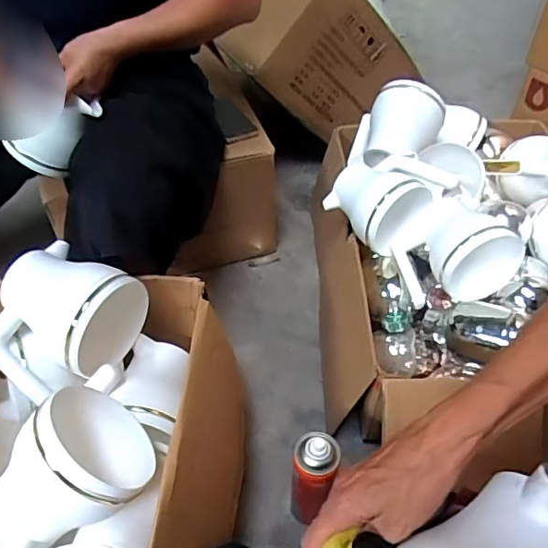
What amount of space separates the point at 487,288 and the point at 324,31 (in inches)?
24.04

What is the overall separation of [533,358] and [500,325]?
1.702 ft

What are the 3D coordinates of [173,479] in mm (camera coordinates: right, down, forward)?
(-106, 216, 546)

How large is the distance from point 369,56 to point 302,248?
45.3 centimetres

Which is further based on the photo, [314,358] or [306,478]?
[314,358]

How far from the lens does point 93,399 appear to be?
598mm

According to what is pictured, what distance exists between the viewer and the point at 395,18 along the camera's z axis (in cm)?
205.0

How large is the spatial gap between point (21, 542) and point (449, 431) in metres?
0.448

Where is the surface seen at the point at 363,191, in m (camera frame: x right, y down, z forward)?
(0.156, -0.142, 0.955)

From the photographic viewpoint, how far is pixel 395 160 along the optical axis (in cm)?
97.8

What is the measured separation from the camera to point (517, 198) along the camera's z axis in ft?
3.493

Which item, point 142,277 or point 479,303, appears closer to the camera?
point 142,277

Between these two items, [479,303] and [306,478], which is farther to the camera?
[479,303]

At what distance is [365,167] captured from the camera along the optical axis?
978mm

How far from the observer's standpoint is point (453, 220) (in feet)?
2.976

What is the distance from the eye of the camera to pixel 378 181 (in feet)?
3.144

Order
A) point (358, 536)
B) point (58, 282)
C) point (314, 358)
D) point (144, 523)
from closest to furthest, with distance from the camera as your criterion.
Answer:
point (358, 536), point (144, 523), point (58, 282), point (314, 358)

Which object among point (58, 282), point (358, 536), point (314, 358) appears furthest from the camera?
point (314, 358)

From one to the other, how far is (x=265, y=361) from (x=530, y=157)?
25.50 inches

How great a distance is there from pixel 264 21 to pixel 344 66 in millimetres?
252

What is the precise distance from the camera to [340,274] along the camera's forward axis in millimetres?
1015

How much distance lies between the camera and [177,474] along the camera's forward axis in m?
0.557

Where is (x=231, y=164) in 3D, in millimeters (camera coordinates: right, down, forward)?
(-82, -206, 1037)
